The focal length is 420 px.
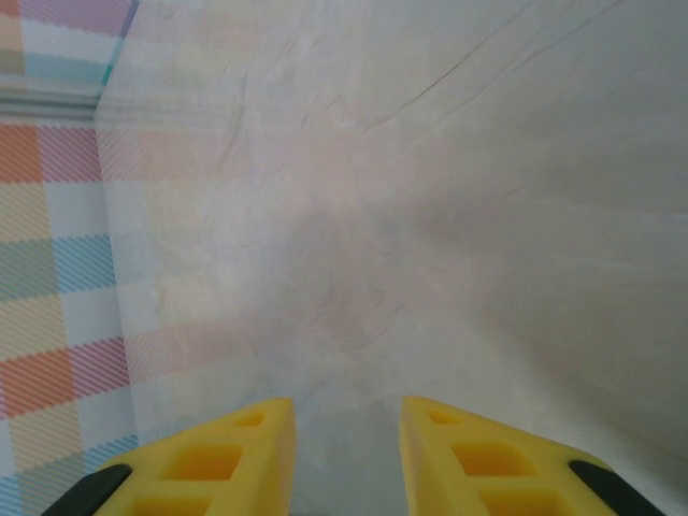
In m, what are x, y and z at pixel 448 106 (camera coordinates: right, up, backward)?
(0.028, 0.038, -0.106)

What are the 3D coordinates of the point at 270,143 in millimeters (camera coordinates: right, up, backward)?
(-30, 51, -185)

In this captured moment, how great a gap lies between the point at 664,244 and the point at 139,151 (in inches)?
16.59

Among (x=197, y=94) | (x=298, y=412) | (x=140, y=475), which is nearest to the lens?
(x=140, y=475)

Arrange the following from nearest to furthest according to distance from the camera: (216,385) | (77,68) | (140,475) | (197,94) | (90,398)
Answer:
1. (140,475)
2. (197,94)
3. (216,385)
4. (77,68)
5. (90,398)

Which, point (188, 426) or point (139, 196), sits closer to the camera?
point (188, 426)

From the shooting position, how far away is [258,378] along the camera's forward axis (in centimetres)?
23.0

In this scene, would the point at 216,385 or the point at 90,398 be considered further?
the point at 90,398

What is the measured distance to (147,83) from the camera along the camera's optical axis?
345mm

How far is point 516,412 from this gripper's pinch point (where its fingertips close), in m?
0.042

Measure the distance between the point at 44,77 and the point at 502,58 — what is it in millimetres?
667

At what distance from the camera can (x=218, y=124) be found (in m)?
0.230

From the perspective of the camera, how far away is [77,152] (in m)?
0.674

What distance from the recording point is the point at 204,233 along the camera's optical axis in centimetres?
27.2

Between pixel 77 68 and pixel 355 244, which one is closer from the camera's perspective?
pixel 355 244

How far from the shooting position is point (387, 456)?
0.474ft

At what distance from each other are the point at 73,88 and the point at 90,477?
27.71 inches

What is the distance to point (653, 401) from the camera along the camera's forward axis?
0.077 m

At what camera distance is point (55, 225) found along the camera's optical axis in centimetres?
65.8

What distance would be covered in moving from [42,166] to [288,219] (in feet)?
2.136

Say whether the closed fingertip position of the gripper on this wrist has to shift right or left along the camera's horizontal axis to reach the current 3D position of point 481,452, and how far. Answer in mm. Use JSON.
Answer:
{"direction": "right", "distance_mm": 22}

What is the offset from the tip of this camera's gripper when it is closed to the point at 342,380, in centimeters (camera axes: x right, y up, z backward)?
(0.0, -1.1, -6.9)

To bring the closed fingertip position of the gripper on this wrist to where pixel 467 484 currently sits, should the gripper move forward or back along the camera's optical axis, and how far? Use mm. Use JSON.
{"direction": "back", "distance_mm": 35}

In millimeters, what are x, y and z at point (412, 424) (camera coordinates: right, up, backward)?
(13, -30, -77)

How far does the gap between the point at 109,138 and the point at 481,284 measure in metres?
0.563

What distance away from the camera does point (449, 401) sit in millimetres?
118

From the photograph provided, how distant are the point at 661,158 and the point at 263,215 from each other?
0.513ft
